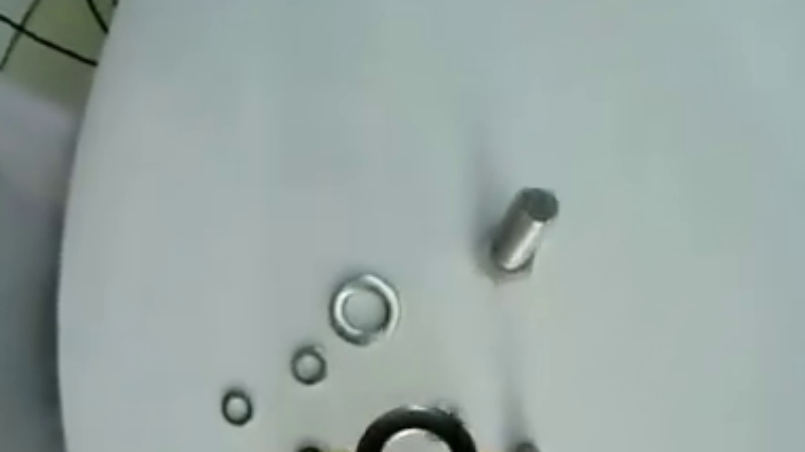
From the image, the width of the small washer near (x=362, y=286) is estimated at 37 millimetres.
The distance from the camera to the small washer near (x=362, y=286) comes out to 231 millimetres.
